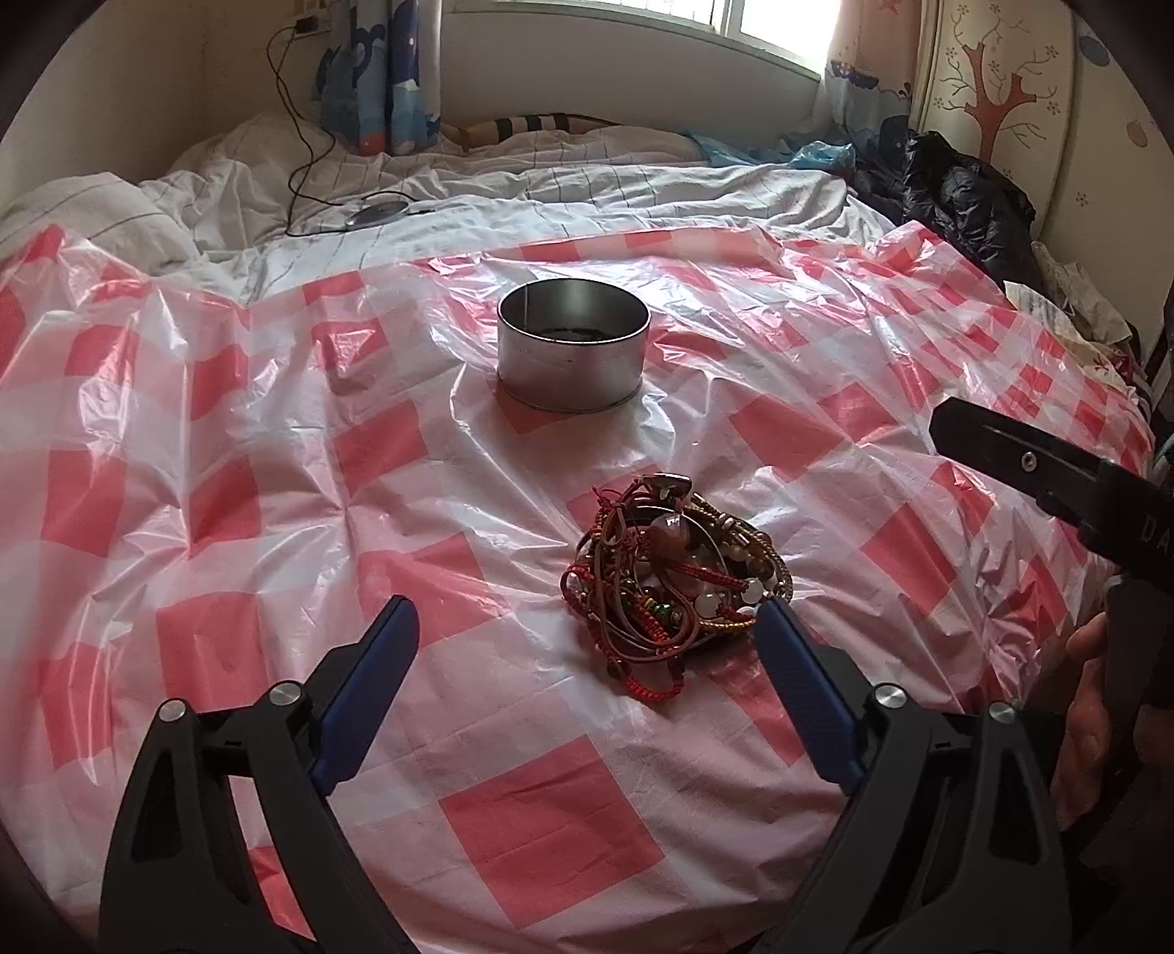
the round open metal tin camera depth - 246mm.
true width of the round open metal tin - 90mm.
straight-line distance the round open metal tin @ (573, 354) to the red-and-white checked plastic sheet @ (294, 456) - 172mm.
